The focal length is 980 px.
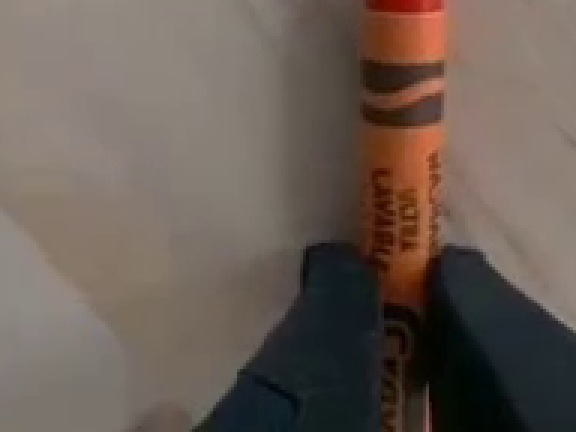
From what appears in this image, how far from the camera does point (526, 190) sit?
106mm

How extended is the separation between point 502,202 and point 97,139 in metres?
0.045

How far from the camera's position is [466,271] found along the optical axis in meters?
0.099

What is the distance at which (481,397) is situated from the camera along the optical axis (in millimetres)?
78

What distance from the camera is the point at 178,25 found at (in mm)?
102

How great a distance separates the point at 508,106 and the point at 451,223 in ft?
0.048

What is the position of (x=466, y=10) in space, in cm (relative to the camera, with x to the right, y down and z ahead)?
(1.9, -2.1, 9.9)

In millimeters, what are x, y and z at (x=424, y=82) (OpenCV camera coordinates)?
(14, -13, 95)

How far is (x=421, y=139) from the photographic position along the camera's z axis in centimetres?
9.7

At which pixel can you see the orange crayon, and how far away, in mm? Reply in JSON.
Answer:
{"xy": [400, 94], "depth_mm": 95}

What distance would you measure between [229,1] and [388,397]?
4.4 cm

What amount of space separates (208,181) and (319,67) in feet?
0.058

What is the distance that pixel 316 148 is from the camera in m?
0.106

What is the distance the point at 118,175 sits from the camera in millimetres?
109

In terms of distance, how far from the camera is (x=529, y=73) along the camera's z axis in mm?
101
